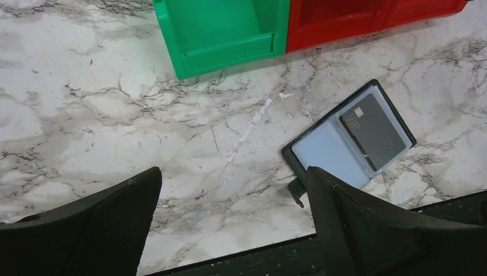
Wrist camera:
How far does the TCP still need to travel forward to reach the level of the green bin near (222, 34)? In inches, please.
7.8

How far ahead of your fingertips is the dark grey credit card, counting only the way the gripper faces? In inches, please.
5.2

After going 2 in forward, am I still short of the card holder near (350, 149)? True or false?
true

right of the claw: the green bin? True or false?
false

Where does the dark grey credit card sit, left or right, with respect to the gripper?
right

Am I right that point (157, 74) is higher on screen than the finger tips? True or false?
true

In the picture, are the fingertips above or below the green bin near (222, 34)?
below

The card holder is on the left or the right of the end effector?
right

